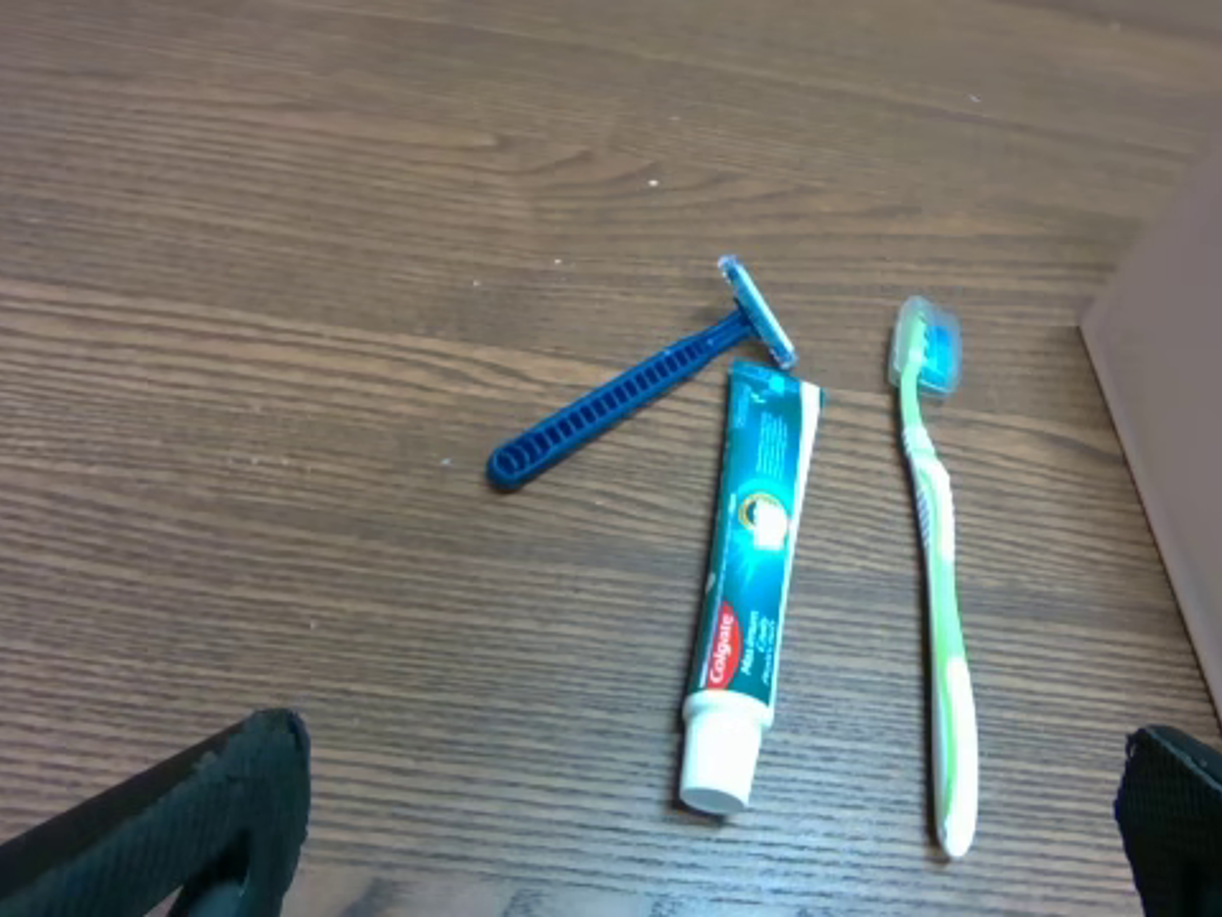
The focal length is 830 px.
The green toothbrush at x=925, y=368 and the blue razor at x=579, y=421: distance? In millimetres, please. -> 127 mm
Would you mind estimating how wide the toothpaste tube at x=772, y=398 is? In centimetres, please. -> 2.0 cm
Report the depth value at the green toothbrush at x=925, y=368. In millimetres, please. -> 299 mm
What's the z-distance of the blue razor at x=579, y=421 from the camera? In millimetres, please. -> 255 mm
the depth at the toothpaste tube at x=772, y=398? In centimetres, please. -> 26.7 cm
